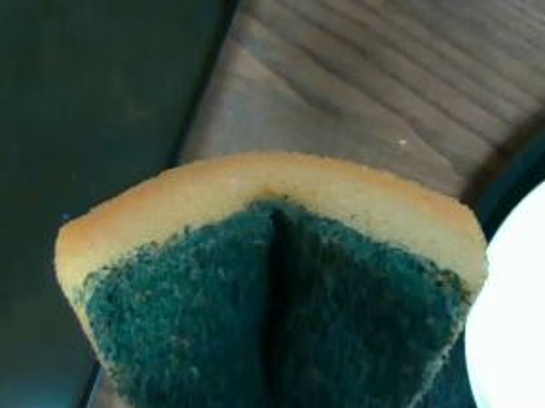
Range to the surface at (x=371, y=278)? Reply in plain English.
Measured from the camera, the surface at (x=371, y=278) is 6.4 cm away.
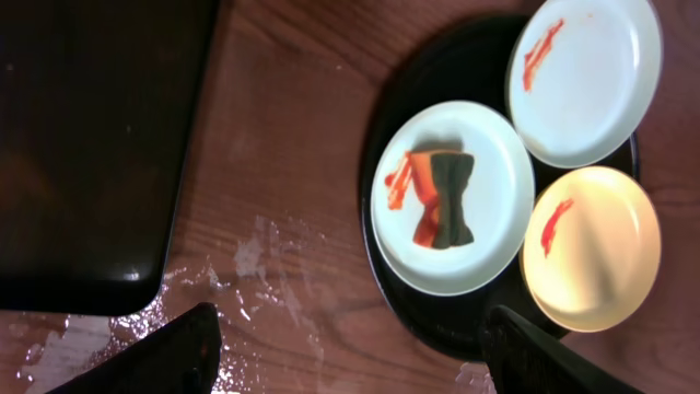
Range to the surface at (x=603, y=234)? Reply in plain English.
Measured from the camera, the surface at (x=603, y=234) is 42.4 cm away.
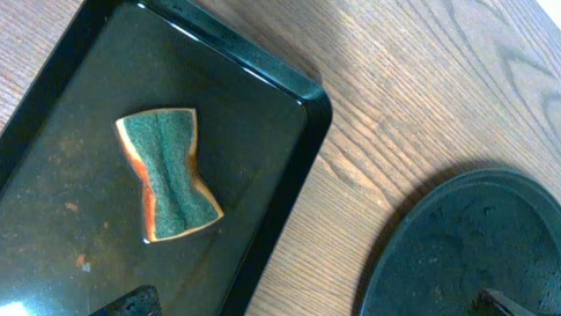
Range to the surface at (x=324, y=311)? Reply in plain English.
Measured from the camera, the surface at (x=324, y=311) is 34.1 cm away.
